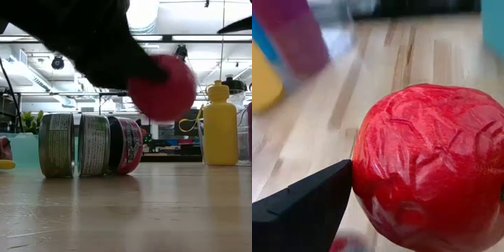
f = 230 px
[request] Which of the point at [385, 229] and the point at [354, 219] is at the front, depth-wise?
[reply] point at [385, 229]
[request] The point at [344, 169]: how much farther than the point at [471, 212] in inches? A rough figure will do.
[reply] 1
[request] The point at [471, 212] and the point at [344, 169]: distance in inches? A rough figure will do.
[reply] 2
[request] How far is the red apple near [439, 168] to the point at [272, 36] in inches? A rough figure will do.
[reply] 12
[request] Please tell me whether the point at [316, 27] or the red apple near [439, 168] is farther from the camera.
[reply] point at [316, 27]
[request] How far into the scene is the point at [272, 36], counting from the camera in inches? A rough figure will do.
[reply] 12
